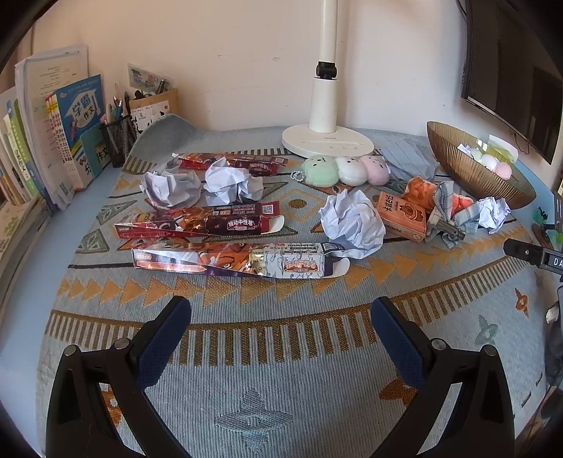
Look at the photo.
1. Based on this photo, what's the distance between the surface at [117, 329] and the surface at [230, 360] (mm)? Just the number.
96
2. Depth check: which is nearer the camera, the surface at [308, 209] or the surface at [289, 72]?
surface at [308, 209]
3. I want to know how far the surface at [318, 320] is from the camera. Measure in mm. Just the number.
138
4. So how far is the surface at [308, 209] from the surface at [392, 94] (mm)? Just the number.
388
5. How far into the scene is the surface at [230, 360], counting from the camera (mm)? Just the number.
118
